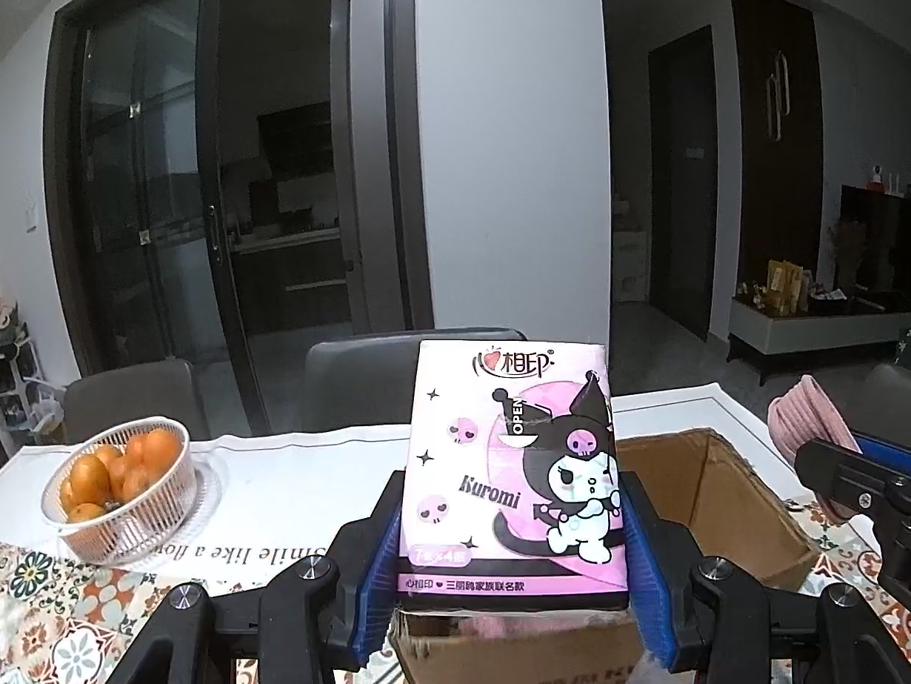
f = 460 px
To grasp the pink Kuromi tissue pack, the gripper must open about 4.7 cm.
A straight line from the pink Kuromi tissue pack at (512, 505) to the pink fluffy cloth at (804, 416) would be 11.6 cm long.
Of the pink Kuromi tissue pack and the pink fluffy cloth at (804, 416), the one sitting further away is the pink fluffy cloth.
